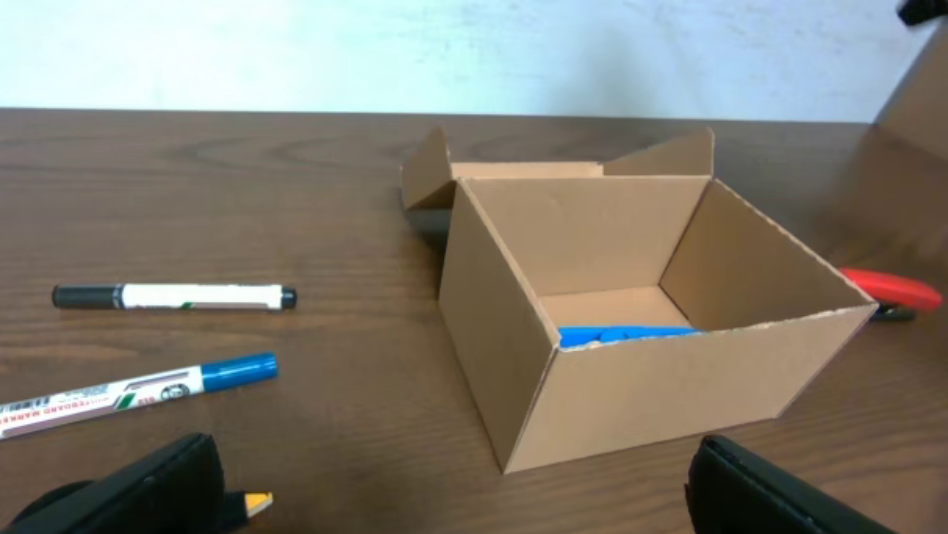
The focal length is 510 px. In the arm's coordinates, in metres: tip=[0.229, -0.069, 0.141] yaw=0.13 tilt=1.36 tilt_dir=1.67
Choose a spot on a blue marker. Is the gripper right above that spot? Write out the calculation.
Blue marker: pixel (11, 420)
Going straight down, the gripper lands: below the picture
Error right in the picture ≈ -0.188 m
Error up in the picture ≈ 0.091 m
Picture right, in the arm's axes = (cos(yaw), sin(yaw)) = (cos(0.13), sin(0.13)) = (0.992, 0.130)
Picture up, in the arm's axes = (-sin(yaw), cos(yaw)) = (-0.130, 0.992)
Move = error right × picture right + error up × picture up = -0.188 × (0.992, 0.130) + 0.091 × (-0.130, 0.992) = (-0.198, 0.066) m
New position = tip + move = (0.229, -0.069) + (-0.198, 0.066) = (0.031, -0.003) m
Distance to move = √((-0.198)² + 0.066²) = 0.209 m
Lined up (within 0.02 m)? 0.209 ≥ 0.02, so no
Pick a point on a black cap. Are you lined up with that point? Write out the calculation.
Black cap: pixel (69, 296)
Going straight down, the gripper lands: below the picture
Error right in the picture ≈ -0.211 m
Error up in the picture ≈ 0.178 m
Picture right, in the arm's axes = (cos(yaw), sin(yaw)) = (cos(0.13), sin(0.13)) = (0.992, 0.130)
Picture up, in the arm's axes = (-sin(yaw), cos(yaw)) = (-0.130, 0.992)
Move = error right × picture right + error up × picture up = -0.211 × (0.992, 0.130) + 0.178 × (-0.130, 0.992) = (-0.232, 0.149) m
New position = tip + move = (0.229, -0.069) + (-0.232, 0.149) = (-0.003, 0.080) m
Distance to move = √((-0.232)² + 0.149²) = 0.276 m
Lined up (within 0.02 m)? 0.276 ≥ 0.02, so no
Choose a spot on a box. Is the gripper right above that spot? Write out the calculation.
Box: pixel (623, 241)
Going straight down, the gripper lands: below the picture
Error right in the picture ≈ 0.141 m
Error up in the picture ≈ 0.257 m
Picture right, in the arm's axes = (cos(yaw), sin(yaw)) = (cos(0.13), sin(0.13)) = (0.992, 0.130)
Picture up, in the arm's axes = (-sin(yaw), cos(yaw)) = (-0.130, 0.992)
Move = error right × picture right + error up × picture up = 0.141 × (0.992, 0.130) + 0.257 × (-0.130, 0.992) = (0.106, 0.273) m
New position = tip + move = (0.229, -0.069) + (0.106, 0.273) = (0.335, 0.204) m
Distance to move = √(0.106² + 0.273²) = 0.293 m
Lined up (within 0.02 m)? 0.293 ≥ 0.02, so no
